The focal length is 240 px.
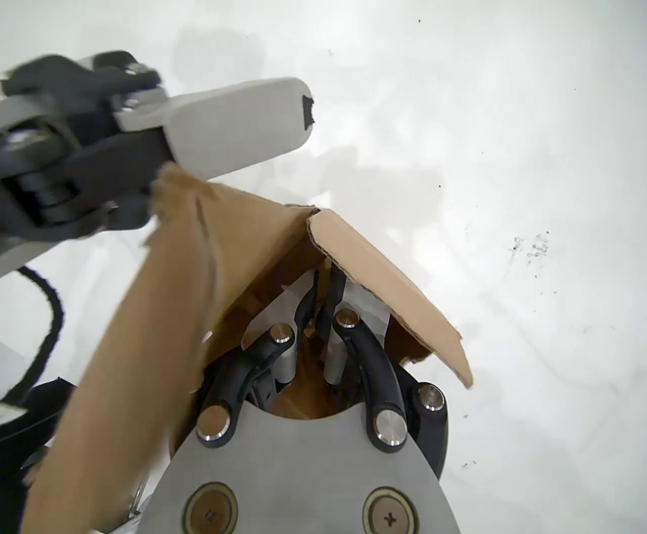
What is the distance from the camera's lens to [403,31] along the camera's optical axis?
0.480ft

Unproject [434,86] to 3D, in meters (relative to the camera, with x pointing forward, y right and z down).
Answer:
(0.150, 0.079, -0.114)

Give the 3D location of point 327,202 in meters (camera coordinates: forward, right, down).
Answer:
(0.179, 0.010, -0.043)

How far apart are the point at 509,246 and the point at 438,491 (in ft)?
0.56

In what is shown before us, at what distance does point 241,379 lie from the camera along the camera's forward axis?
70mm

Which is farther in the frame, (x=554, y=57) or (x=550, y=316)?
(x=550, y=316)

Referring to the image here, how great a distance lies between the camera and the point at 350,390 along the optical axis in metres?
0.08

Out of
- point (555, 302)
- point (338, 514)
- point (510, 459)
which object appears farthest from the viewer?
point (510, 459)

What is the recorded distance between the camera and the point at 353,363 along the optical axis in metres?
0.08

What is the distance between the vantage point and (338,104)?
16.3cm

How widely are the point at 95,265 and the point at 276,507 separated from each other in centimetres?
26.5

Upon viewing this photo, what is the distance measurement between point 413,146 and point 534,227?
100mm

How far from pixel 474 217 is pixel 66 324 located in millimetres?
384

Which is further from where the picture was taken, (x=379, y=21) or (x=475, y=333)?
(x=475, y=333)

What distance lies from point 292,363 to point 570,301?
0.684ft

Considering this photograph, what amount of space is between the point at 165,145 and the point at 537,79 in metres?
0.21

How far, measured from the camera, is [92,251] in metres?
0.22

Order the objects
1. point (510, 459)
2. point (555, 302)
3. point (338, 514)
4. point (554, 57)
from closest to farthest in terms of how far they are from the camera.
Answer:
point (338, 514), point (554, 57), point (555, 302), point (510, 459)

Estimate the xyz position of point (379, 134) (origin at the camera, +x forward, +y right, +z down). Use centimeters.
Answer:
(16.3, 4.5, -8.7)

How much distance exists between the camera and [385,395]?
0.212 feet

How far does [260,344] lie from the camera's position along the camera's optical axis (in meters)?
0.08

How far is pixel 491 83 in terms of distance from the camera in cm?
14.4

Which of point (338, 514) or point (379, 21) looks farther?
point (379, 21)
